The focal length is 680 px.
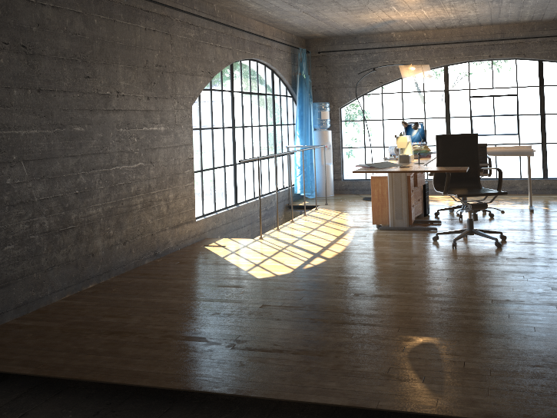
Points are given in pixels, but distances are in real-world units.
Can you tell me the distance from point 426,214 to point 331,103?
328 cm

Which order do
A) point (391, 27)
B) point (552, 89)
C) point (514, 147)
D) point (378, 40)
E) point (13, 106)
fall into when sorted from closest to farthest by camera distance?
1. point (13, 106)
2. point (514, 147)
3. point (391, 27)
4. point (378, 40)
5. point (552, 89)

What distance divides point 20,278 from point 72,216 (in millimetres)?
658

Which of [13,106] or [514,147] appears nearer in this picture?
[13,106]

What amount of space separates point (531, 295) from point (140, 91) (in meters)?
3.49

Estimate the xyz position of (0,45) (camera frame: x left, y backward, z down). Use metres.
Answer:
(1.75, -4.17, -1.02)

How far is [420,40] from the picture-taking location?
33.4ft

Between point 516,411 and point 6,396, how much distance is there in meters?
2.32

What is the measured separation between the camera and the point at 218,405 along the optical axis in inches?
127

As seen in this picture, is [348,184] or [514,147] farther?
[348,184]

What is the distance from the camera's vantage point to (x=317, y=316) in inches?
167

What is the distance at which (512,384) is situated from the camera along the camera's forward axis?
10.2 feet

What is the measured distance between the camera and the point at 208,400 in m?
3.27

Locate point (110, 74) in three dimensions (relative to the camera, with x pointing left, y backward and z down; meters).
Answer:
(1.36, -5.37, -1.07)

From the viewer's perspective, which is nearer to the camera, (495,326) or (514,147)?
(495,326)

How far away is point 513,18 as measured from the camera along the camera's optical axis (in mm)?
9145

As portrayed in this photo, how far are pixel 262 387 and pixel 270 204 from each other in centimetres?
604

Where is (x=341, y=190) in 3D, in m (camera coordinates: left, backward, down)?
(-1.01, -10.90, -0.29)

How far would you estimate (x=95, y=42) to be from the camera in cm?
515

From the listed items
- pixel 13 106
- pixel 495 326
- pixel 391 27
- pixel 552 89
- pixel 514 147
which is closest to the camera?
pixel 495 326

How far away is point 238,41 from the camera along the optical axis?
26.2ft

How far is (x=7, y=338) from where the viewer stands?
4.05 m

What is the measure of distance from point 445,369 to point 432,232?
3856 mm
